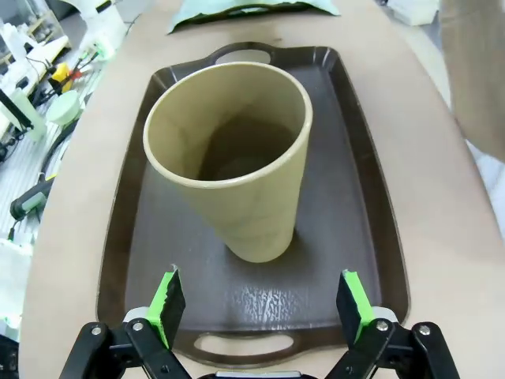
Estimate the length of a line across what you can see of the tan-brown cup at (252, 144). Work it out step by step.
Actual span ≈ 8.2 cm
Endpoints: (190, 204), (307, 94)
Span in pixels = √((307 − 190)² + (204 − 94)²) = 161 px
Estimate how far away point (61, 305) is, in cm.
26.6
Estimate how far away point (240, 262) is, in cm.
26.5
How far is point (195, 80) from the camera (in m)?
0.162
